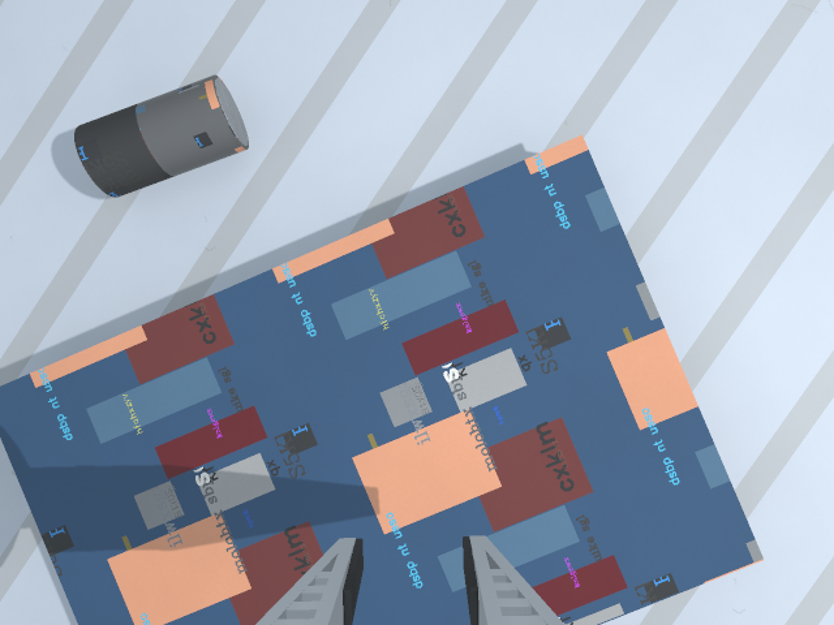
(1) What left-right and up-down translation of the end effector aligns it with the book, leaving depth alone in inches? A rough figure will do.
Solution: left: 0 inches, then up: 1 inch
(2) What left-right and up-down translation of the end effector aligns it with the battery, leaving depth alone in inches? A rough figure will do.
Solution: left: 3 inches, then up: 5 inches
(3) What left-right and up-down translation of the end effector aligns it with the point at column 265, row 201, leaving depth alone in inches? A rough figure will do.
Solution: left: 2 inches, then up: 4 inches
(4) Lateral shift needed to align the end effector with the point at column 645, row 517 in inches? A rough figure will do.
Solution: right: 3 inches
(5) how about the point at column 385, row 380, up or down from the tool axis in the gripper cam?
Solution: up
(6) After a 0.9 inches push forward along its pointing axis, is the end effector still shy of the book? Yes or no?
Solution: yes
